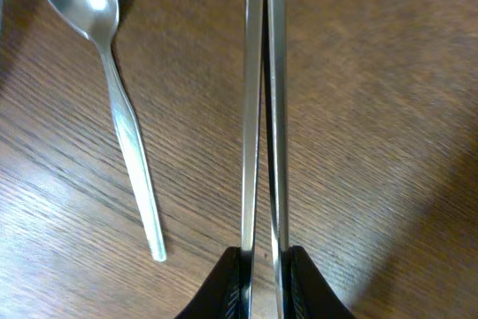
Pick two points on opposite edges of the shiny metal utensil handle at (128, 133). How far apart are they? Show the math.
True size ≈ 10.0 cm
Opposite edges: (105, 48), (162, 260)
Size in pixels = √((162 − 105)² + (260 − 48)²) = 220 px
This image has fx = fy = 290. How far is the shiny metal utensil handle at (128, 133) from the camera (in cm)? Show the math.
Depth = focal length × true size / size in pixels = 290 × 10.0 / 220 = 13.2 cm
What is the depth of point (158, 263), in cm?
14.2
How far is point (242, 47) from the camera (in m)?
0.12
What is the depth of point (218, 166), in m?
0.13
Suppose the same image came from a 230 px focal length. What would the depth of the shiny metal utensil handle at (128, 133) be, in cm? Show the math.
Depth = focal length × true size / size in pixels = 230 × 10.0 / 220 = 10.5 cm
